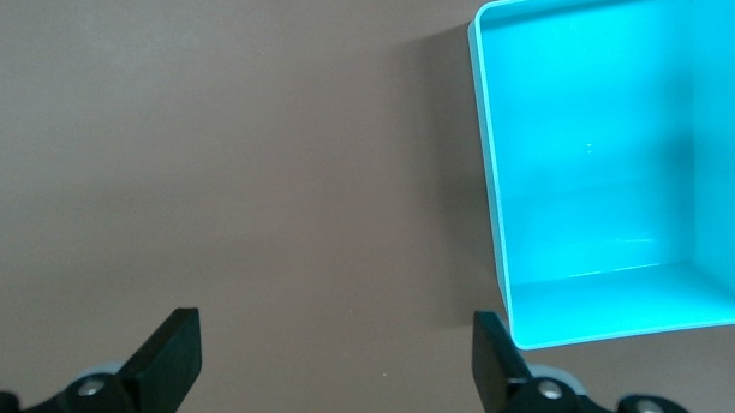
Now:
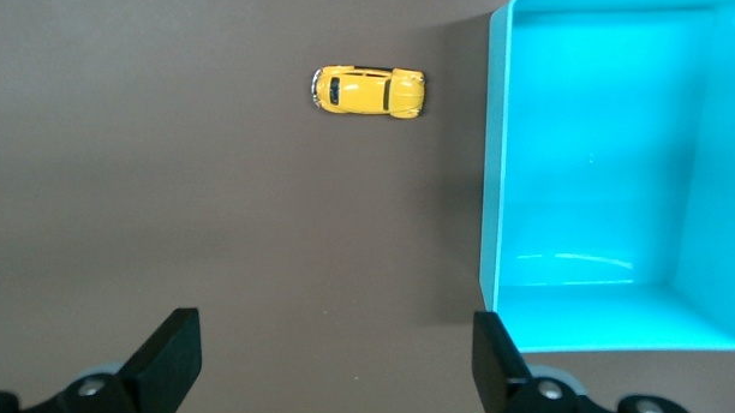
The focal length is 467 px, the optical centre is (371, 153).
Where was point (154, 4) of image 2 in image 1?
[173, 24]
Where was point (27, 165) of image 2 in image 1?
[64, 183]
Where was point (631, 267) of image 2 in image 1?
[647, 250]
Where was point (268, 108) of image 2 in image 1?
[285, 115]
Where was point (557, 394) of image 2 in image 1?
on the gripper
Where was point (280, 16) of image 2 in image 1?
[291, 26]
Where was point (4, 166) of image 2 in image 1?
[43, 185]
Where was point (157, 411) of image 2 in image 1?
on the gripper
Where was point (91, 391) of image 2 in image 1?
on the gripper
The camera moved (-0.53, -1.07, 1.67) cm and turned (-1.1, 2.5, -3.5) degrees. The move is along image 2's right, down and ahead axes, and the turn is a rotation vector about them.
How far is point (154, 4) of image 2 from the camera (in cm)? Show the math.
In image 1: (173, 24)
Lens distortion: small
With the camera's turn undone = (173, 24) rotated by (1.1, -2.5, 3.5) degrees = (156, -1)
Disparity in y = -1 - 4 = -5 px, too small to triangulate
Depth ≈ 45.4 cm
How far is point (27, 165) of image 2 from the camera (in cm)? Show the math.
In image 1: (64, 183)
Lens distortion: small
With the camera's turn undone = (64, 183) rotated by (1.1, -2.5, 3.5) degrees = (33, 155)
Disparity in y = 155 - 165 = -10 px
Pixels from centre = 155 - 153 = 2 px
Depth = (focal length × move down - pixels from centre × move ahead) / disparity = (467 × (-1.07) - 2 × 1.67) / (-10) = (-499.69 - 3.34) / (-10) = -503.03 / (-10) = 50.3 cm
